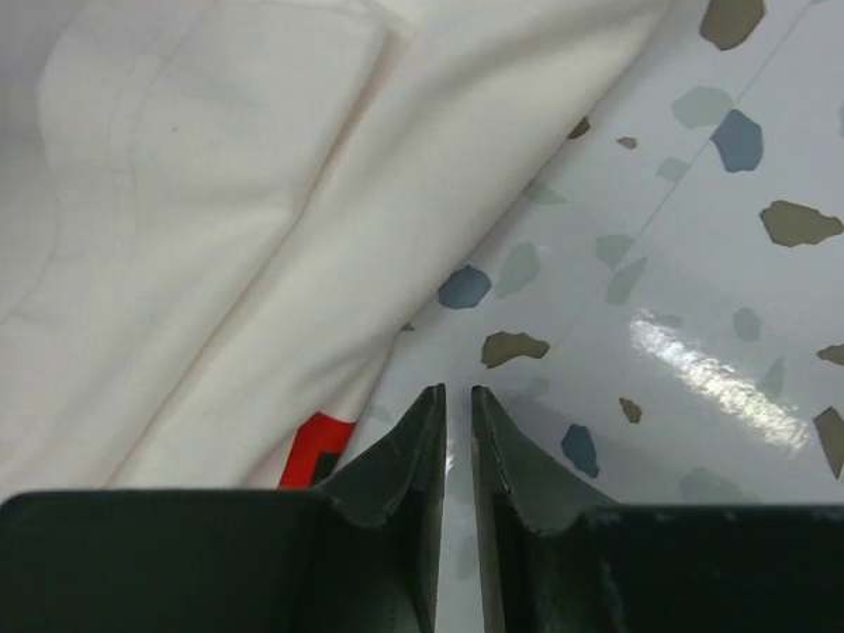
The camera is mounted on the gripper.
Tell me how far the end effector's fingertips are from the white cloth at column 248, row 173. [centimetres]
9
